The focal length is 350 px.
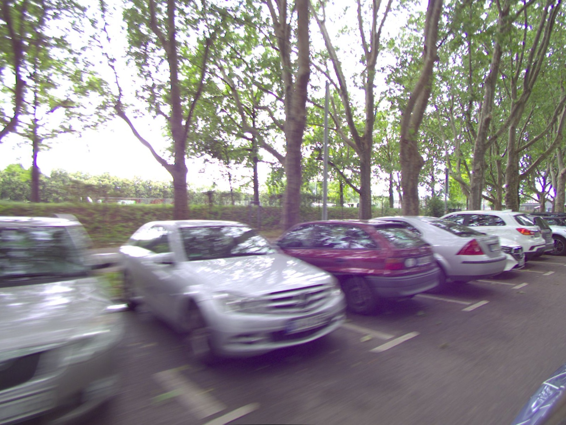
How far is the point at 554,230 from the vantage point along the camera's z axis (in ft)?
40.2

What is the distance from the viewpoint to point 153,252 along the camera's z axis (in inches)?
191

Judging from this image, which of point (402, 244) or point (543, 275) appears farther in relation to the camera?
point (543, 275)

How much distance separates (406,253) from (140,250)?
13.0 feet

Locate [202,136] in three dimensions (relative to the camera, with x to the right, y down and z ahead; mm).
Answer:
(-6060, -5506, 26108)

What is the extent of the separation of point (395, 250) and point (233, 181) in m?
24.3

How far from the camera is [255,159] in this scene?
3290 cm

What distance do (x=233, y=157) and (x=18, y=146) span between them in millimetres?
14901

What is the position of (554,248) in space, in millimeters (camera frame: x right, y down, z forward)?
(9137, 1178, 12146)

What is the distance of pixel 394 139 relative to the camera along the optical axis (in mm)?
15208

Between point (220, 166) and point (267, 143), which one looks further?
point (220, 166)

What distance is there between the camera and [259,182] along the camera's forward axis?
1338 inches

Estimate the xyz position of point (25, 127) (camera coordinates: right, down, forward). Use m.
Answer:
(-14.57, -4.63, 19.39)

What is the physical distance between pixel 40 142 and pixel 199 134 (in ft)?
35.8

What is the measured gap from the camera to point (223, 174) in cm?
2713

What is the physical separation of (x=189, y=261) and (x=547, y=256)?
12.6 m

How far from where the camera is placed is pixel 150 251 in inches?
196

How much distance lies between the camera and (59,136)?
20.6 meters

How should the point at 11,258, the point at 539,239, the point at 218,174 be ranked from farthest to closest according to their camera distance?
the point at 218,174, the point at 539,239, the point at 11,258

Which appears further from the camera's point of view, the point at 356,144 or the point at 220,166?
the point at 220,166

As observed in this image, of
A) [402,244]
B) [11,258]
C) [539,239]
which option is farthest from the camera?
[539,239]

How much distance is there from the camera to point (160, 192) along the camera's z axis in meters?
15.9

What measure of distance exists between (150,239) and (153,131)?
16.6 m
